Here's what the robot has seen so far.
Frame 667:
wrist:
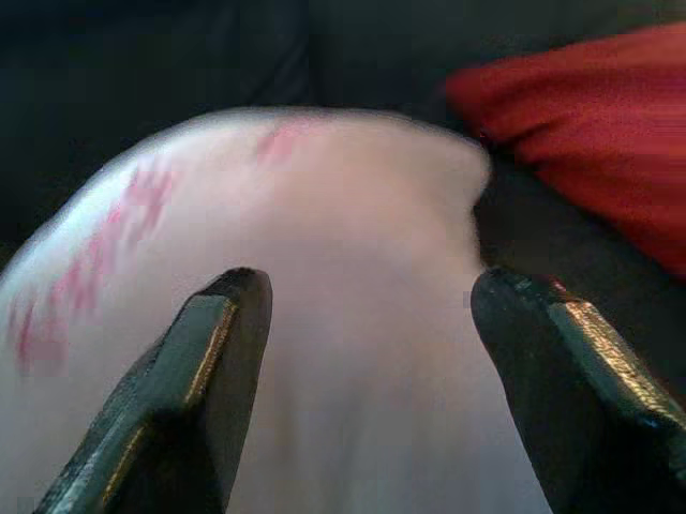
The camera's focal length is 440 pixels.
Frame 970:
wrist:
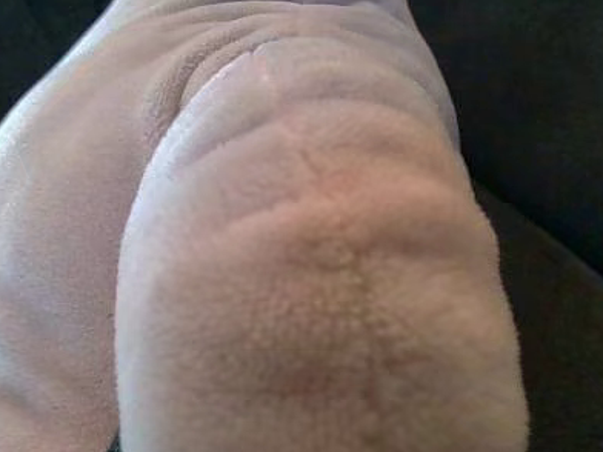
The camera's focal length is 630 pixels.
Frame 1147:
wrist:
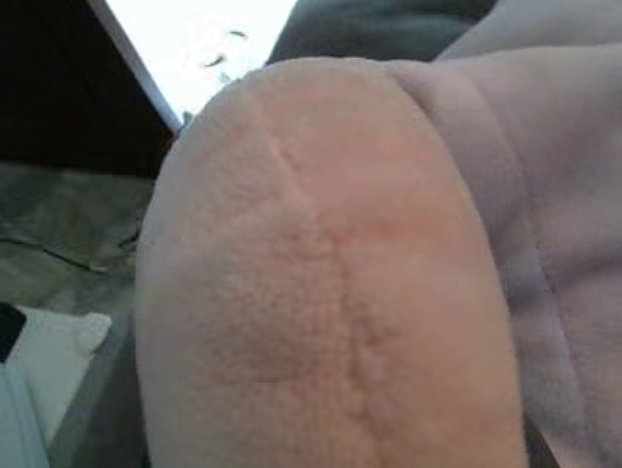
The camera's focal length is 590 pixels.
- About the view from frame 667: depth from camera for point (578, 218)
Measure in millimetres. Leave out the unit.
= 401
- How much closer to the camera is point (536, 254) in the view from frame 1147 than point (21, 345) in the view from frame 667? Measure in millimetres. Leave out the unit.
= 79
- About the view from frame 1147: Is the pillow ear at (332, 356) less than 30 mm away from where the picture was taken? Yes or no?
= no
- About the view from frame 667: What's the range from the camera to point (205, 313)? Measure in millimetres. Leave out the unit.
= 72
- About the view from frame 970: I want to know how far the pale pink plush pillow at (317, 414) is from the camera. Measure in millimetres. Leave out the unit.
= 57
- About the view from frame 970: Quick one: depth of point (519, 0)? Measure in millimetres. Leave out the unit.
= 407
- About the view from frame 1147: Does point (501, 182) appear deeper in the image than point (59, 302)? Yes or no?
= no
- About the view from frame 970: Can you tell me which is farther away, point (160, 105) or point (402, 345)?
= point (160, 105)
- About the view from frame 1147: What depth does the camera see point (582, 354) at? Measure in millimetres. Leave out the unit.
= 87
